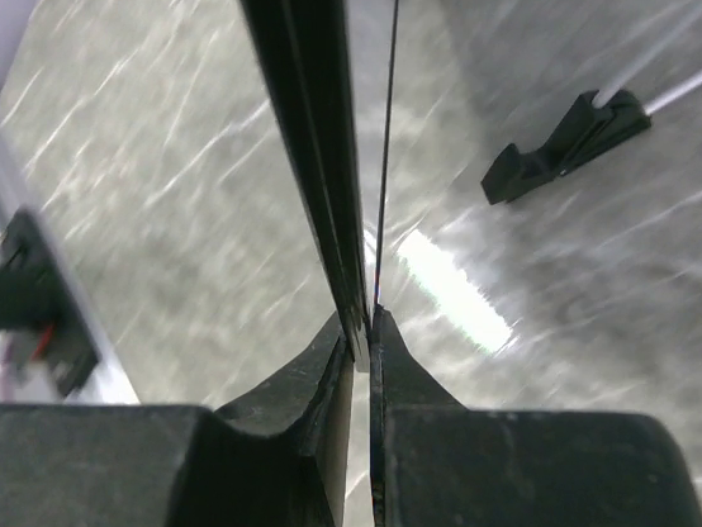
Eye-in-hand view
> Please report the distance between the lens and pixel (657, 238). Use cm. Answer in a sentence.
In camera coordinates, pixel (657, 238) has a depth of 20.4 cm.
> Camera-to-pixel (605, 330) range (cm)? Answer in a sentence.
Pixel (605, 330) sits 21.5 cm from the camera.
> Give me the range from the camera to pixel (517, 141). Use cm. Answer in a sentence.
The photo places pixel (517, 141) at a depth of 24.0 cm.
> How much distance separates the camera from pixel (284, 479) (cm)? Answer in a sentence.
The photo places pixel (284, 479) at a depth of 5.1 cm.
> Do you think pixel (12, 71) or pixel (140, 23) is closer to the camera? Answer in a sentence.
Checking pixel (12, 71) against pixel (140, 23), the one with less depth is pixel (140, 23).
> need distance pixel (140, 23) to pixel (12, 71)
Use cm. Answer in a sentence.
The actual distance between pixel (140, 23) and pixel (12, 71) is close to 24.1 cm.
